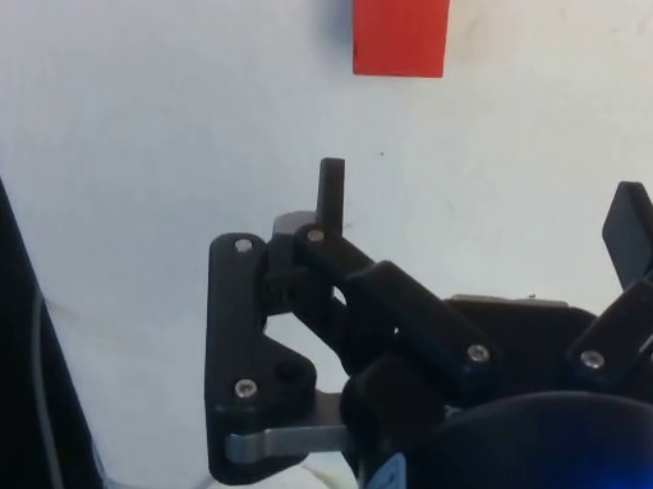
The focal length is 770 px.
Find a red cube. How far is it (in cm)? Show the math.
Pixel: (399, 26)
Edges: (350, 26), (447, 26)
Apparent size = 447 - 350 = 97 px
Real size ≈ 5.0 cm
Depth = focal length × real size / apparent size = 770 × 5.0 / 97 = 39.7 cm
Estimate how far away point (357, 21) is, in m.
0.404
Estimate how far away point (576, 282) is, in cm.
60.0
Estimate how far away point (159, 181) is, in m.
0.536
